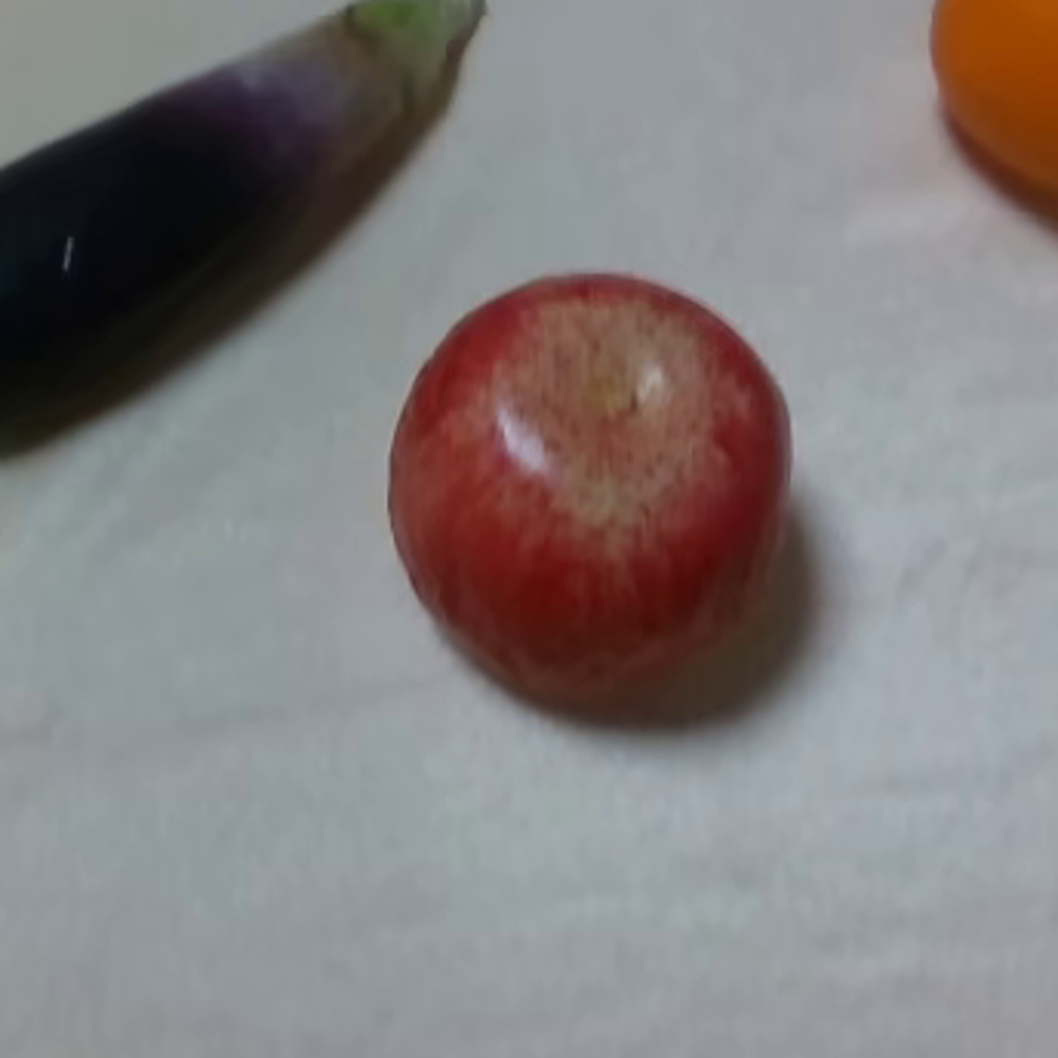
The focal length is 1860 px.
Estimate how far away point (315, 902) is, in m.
0.357
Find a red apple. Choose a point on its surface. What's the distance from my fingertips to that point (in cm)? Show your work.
Where the fingertips would meet: pixel (318, 825), depth ≈ 12.4 cm
Red apple: pixel (595, 435), depth ≈ 32.8 cm
Ahead = object depth − fingertip depth = 32.8 − 12.4 = 20.4 cm
Right of the fingertips ≈ 5.4 cm
Down from the fingertips ≈ -1.9 cm
Straight-line distance = √(ahead² + right² + down²) = √(20.4² + 5.4² + (-1.9)²) = 21.2 cm
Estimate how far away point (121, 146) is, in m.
0.385
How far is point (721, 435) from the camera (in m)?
0.329
